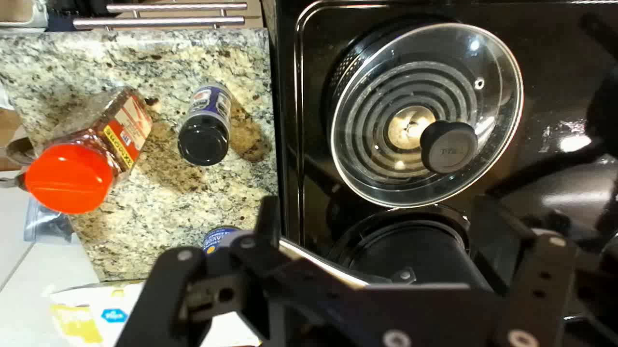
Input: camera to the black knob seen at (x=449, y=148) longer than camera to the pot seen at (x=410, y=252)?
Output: no
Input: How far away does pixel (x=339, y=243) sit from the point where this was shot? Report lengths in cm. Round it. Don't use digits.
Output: forty-nine centimetres
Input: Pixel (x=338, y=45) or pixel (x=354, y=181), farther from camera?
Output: pixel (x=354, y=181)
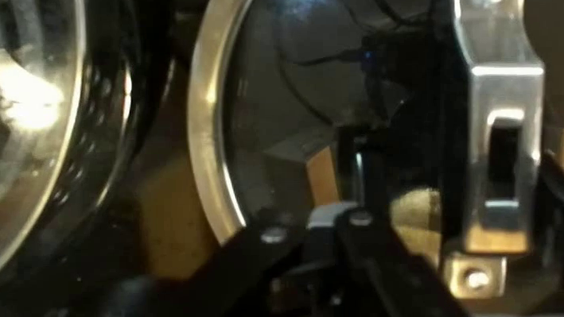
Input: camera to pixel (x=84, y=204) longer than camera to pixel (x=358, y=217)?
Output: yes
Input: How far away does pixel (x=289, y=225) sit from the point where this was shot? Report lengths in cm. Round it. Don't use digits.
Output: thirteen centimetres
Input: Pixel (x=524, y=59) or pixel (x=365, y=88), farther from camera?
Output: pixel (x=365, y=88)
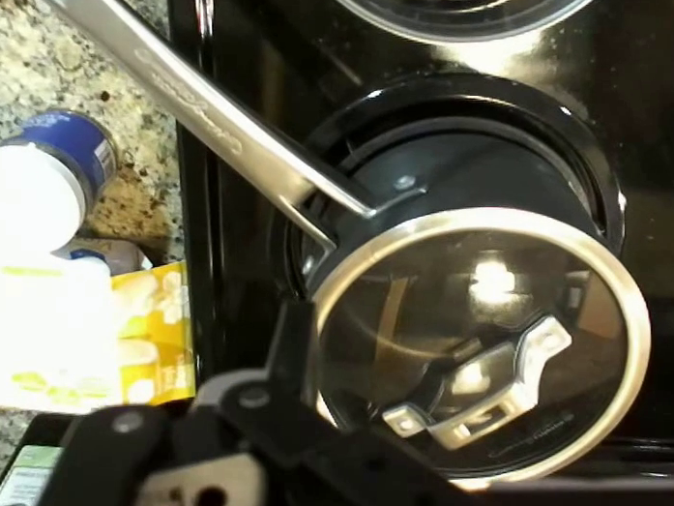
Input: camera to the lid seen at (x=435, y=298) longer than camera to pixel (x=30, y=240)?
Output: no
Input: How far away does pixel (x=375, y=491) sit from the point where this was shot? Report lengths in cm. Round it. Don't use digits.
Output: nine centimetres
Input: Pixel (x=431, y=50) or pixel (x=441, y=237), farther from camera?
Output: pixel (x=431, y=50)
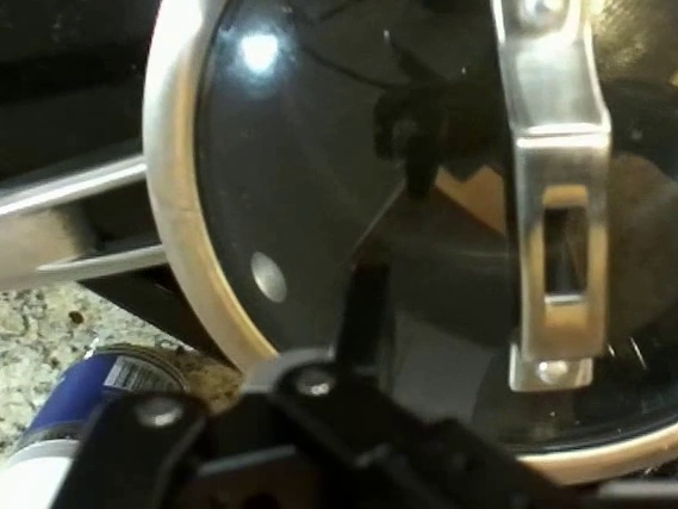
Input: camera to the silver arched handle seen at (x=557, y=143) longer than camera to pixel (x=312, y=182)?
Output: no
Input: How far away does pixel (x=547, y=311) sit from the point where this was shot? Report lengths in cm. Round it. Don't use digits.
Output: seventeen centimetres
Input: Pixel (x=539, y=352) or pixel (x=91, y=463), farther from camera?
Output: pixel (x=539, y=352)
